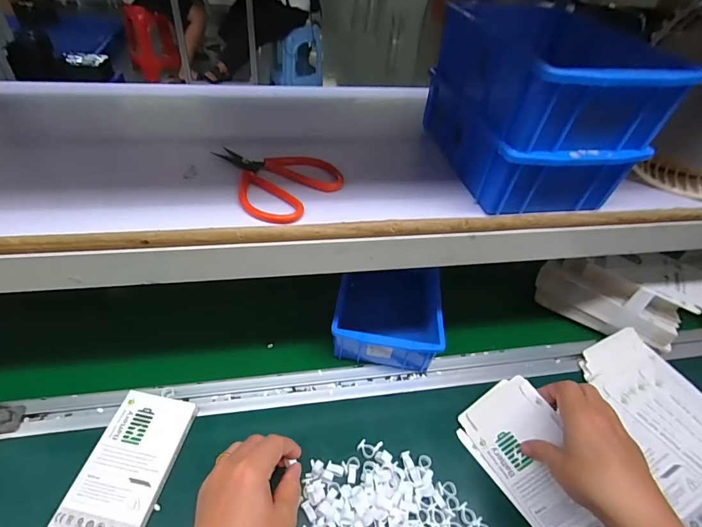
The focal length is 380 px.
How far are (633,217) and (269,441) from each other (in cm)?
40.2

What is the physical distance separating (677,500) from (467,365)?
0.769ft

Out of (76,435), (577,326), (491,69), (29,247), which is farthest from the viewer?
(577,326)

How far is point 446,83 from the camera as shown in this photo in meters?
0.41

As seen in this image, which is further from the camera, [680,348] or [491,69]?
[680,348]

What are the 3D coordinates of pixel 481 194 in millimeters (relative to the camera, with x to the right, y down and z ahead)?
(117, -61, 355)

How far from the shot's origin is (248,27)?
2.31 meters

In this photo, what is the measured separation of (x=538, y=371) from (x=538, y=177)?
320mm

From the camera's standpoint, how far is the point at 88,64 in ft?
7.21

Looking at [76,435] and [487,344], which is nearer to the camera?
[76,435]

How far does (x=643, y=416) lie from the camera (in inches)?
17.30

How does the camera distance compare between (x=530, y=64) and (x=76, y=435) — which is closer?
(x=530, y=64)

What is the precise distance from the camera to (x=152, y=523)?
338 mm

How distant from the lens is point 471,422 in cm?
43.3

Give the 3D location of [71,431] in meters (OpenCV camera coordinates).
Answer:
(-0.299, 0.180, 0.390)

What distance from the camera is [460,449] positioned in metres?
0.42

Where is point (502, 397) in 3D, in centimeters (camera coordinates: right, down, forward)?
(16.7, 14.9, 43.0)

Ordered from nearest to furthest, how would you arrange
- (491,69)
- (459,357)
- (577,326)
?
(491,69) → (459,357) → (577,326)

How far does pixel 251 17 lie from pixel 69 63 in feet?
3.55

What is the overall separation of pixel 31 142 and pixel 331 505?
553 millimetres

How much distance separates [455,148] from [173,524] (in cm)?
45.3

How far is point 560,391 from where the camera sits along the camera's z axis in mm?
382

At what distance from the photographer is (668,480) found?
15.87 inches
